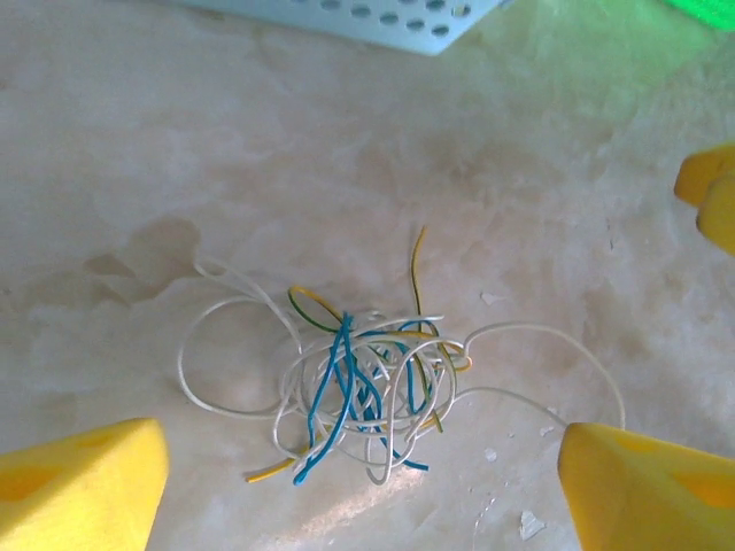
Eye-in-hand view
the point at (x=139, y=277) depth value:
162 millimetres
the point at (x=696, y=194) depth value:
157 millimetres
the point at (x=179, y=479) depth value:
158 millimetres
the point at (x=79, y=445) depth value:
78 millimetres
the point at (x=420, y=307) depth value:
215 millimetres
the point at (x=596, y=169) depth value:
296 millimetres
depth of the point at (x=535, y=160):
269 millimetres
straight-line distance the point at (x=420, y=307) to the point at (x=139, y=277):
121 millimetres
